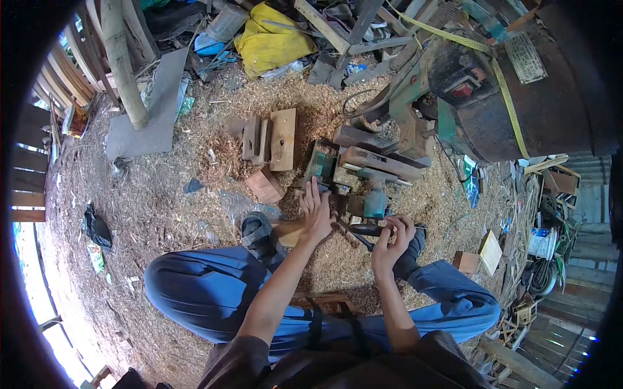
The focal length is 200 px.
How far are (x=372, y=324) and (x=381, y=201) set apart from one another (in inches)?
12.54

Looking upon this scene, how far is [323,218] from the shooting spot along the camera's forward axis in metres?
0.53

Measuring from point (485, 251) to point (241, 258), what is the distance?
1.26 m

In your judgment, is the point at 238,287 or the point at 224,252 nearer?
the point at 238,287

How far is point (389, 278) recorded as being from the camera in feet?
1.30

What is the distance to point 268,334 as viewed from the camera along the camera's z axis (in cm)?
28.0

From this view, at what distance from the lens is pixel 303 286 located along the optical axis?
0.72 meters

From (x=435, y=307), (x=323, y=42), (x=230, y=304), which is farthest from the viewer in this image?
(x=323, y=42)

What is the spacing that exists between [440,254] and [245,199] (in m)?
0.90

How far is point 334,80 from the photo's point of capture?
0.65 metres

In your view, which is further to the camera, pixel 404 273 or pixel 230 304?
pixel 404 273

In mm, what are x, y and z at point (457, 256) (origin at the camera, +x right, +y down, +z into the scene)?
(702, 287, 807)

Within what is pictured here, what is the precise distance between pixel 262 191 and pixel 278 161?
108mm

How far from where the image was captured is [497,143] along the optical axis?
12.4 cm

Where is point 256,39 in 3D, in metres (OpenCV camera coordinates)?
(-0.247, -0.629, 0.568)

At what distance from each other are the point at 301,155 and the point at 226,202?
306 millimetres

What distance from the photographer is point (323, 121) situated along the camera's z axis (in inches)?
24.64

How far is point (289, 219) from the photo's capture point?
686mm

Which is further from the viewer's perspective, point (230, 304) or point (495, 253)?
point (495, 253)

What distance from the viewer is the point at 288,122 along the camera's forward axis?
0.60 meters

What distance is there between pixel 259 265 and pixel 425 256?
0.71 meters

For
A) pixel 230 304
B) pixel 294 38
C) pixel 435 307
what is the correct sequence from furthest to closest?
pixel 294 38 > pixel 435 307 > pixel 230 304

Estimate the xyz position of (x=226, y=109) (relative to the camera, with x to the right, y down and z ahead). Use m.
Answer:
(-0.356, -0.350, 0.654)
